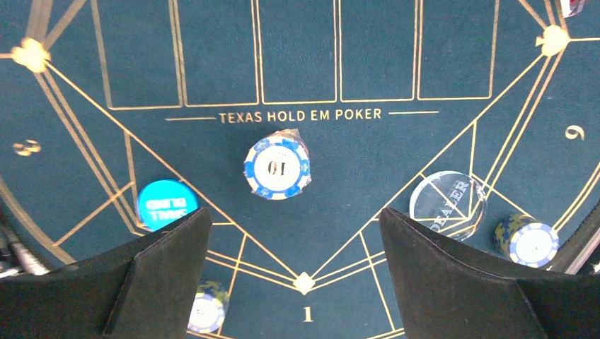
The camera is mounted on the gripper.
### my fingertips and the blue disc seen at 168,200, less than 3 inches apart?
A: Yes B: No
B

